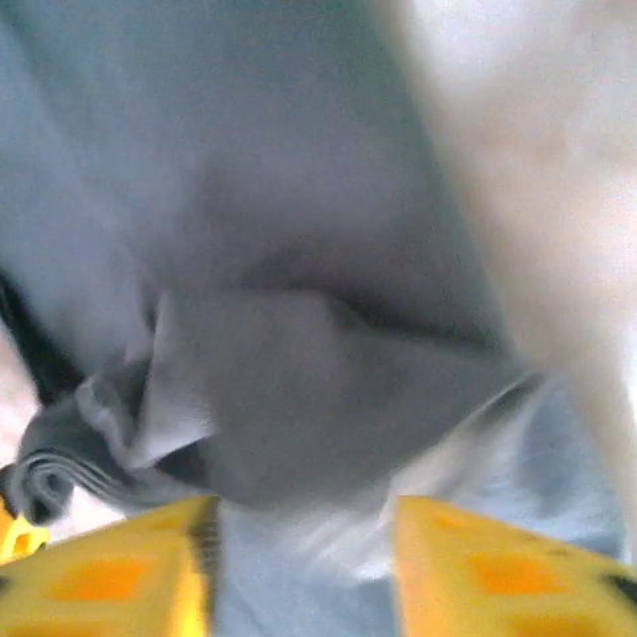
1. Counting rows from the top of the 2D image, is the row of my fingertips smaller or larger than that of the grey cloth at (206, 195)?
larger
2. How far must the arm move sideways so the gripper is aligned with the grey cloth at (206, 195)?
left by 1.1 inches
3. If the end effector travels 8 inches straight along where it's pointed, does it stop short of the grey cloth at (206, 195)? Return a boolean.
false
